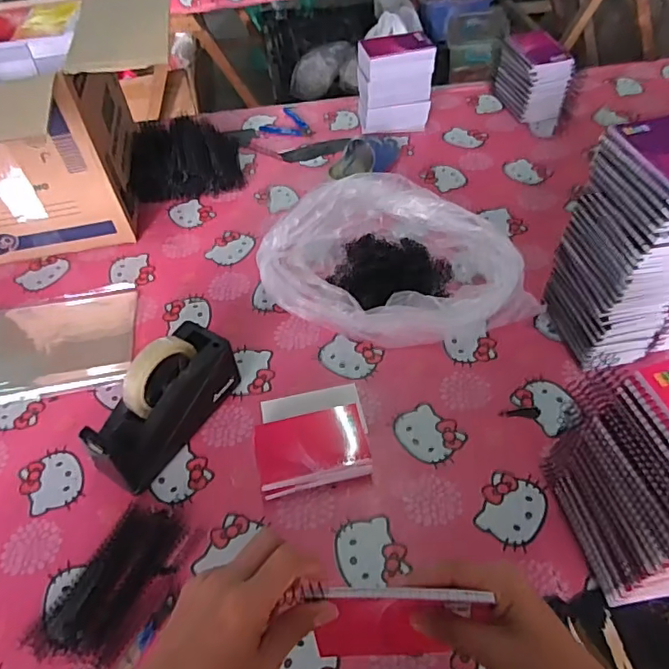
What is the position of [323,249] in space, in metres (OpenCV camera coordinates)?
(-0.018, -0.140, 0.884)

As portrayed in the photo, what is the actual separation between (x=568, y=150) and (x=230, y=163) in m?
0.679

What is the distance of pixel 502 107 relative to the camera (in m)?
1.208

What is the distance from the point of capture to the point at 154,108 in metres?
2.337

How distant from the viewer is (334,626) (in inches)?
16.09

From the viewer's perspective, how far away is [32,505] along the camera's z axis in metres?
0.671

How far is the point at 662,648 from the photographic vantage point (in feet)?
1.765

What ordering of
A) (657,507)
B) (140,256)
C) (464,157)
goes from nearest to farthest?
1. (657,507)
2. (140,256)
3. (464,157)

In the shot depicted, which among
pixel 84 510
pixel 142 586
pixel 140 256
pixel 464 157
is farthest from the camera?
pixel 464 157

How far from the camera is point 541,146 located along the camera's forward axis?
3.607ft

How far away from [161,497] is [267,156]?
29.79 inches

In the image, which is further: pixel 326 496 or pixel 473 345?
pixel 473 345

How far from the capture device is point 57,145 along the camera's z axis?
2.672 feet

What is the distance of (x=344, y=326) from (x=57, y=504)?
1.465ft

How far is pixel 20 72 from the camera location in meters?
0.901

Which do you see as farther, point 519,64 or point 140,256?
point 519,64

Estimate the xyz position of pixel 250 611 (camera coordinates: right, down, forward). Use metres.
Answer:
(-0.053, 0.174, 0.337)

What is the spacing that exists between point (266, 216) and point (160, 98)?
1691mm

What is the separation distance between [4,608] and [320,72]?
2.424 m

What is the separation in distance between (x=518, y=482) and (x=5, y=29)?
104.0cm

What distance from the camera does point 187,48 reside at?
2.484 metres

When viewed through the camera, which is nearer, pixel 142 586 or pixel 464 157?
pixel 142 586

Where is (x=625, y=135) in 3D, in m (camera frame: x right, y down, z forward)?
(0.322, -0.221, 0.595)
